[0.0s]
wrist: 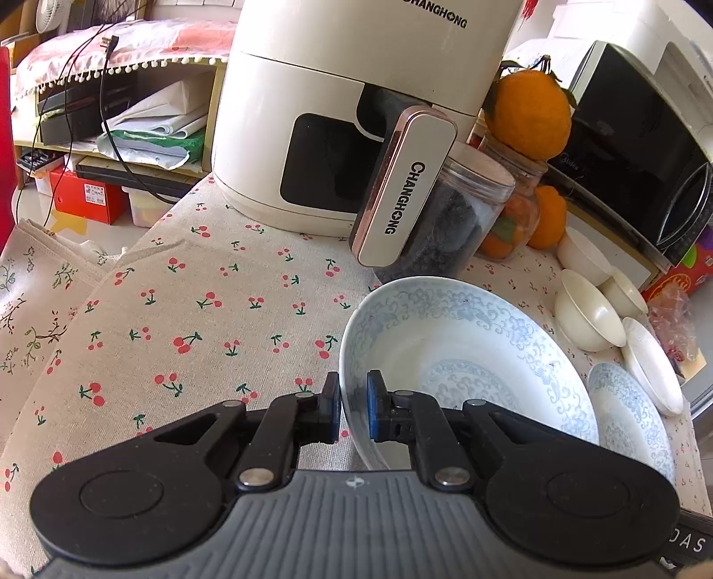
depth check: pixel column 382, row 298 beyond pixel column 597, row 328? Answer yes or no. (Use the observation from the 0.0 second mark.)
no
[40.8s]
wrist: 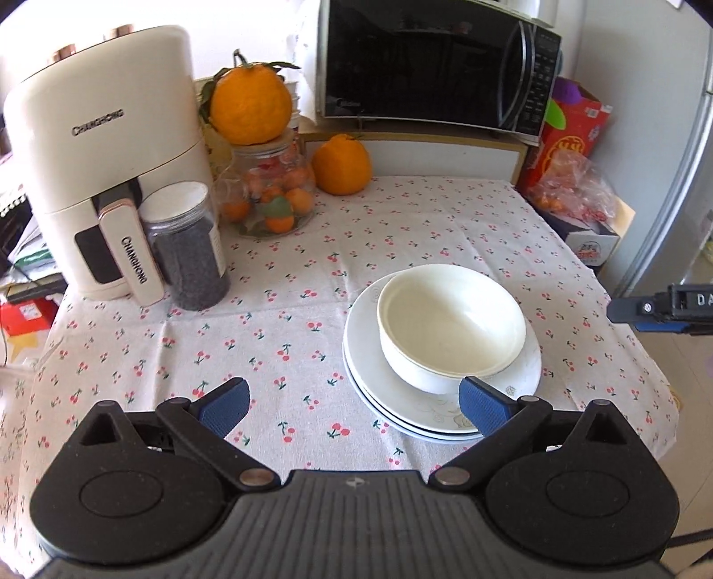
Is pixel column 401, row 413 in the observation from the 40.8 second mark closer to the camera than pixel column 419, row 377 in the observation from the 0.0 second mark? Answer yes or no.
no
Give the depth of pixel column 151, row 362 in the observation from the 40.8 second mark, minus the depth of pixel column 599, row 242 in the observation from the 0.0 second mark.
-23.7cm
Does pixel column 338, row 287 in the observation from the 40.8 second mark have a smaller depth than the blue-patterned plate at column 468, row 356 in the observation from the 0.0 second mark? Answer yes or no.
no
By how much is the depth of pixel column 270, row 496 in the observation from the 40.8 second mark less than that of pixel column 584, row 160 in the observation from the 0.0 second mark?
33.5cm
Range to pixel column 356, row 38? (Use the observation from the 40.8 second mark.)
37.5cm
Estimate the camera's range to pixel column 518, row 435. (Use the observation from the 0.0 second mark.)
7.8cm
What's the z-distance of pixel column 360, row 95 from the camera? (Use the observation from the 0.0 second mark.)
19.2cm
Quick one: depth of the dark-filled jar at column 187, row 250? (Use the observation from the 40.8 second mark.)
28.4cm
